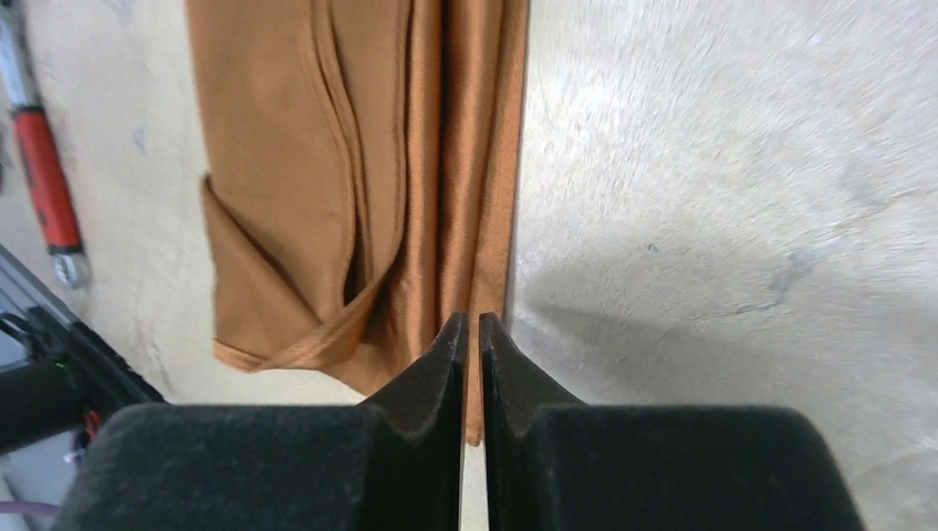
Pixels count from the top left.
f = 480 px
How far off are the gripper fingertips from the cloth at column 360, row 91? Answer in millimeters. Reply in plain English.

It measures 95 millimeters.

